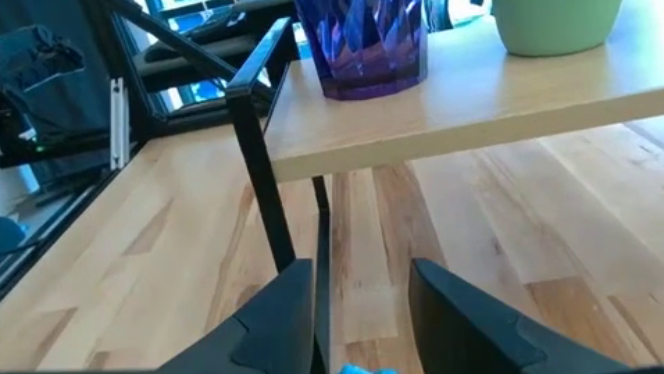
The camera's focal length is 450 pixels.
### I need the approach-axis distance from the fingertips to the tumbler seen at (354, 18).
14.6 cm or so.

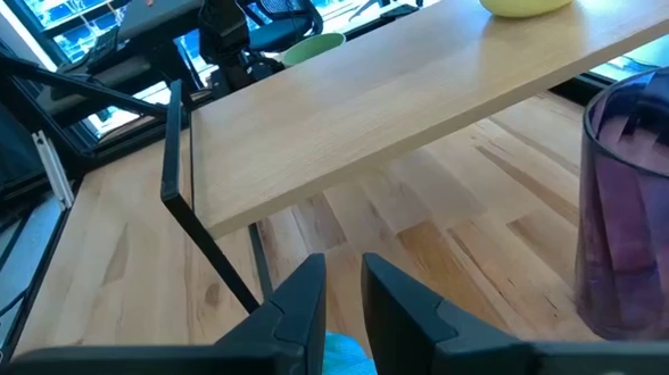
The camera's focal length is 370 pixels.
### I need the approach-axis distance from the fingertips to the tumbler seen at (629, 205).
5.9 cm or so.

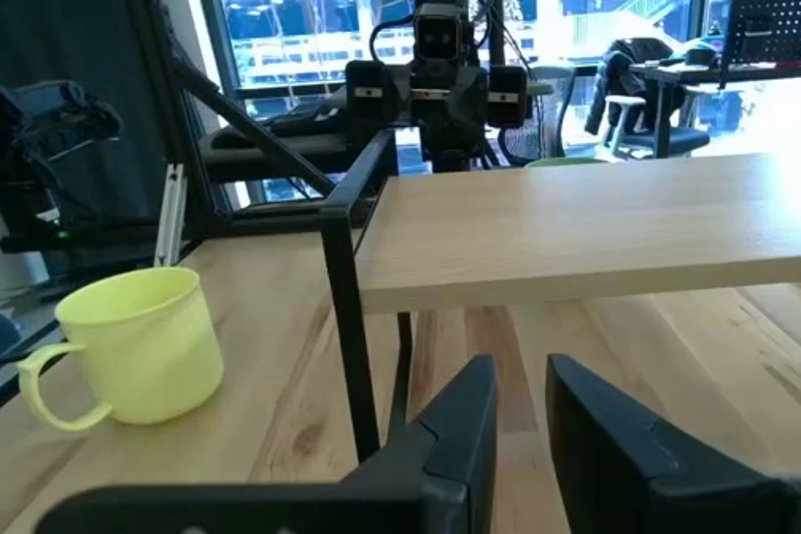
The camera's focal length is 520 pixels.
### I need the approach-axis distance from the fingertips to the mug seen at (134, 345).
20.0 cm or so.

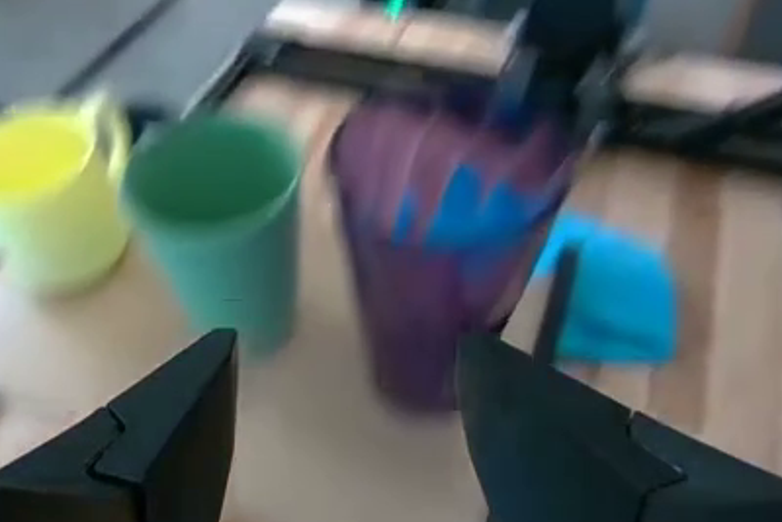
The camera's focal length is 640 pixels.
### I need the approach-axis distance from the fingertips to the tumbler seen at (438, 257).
10.8 cm or so.

